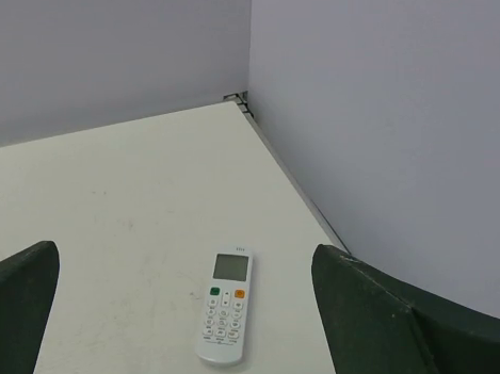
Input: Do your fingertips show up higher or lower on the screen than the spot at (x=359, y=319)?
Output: higher
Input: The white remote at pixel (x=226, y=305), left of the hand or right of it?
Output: right
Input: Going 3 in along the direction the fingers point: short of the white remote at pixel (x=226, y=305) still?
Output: yep
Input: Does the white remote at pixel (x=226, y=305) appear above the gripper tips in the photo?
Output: nope
